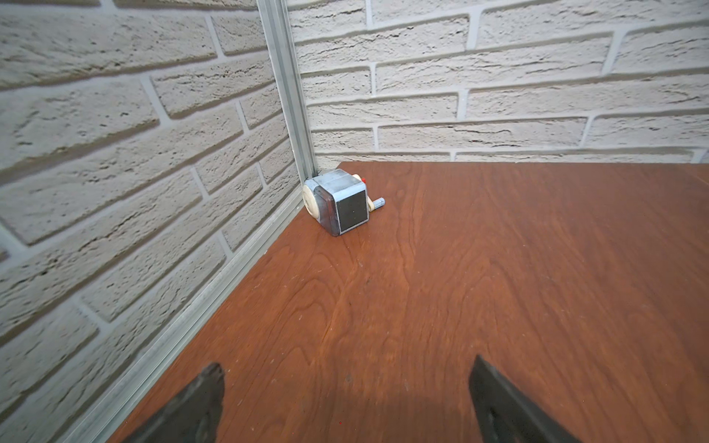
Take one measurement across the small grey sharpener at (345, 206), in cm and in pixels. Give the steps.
True size ≈ 8.9 cm
Edge pixels: (315, 176), (363, 223)
Apparent size = √((363 − 315)² + (223 − 176)²) = 67 px
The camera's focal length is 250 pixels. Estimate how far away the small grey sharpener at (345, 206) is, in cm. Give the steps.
Depth = focal length × true size ÷ apparent size = 250 × 8.9 ÷ 67 = 33.2 cm
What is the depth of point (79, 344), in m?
0.224
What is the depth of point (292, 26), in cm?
43.2
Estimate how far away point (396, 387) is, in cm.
18.1
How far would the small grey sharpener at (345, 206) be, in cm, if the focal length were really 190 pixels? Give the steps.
Depth = focal length × true size ÷ apparent size = 190 × 8.9 ÷ 67 = 25.2 cm
